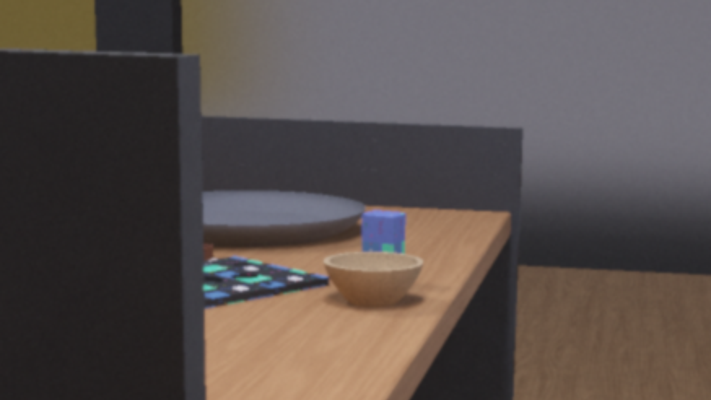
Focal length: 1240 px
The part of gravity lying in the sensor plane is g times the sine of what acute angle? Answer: 82°.
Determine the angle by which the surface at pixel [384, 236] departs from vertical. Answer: 0°.
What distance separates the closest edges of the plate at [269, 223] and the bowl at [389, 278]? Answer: 20.7 cm.
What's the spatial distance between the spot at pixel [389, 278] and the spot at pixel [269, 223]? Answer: 43.3 cm.
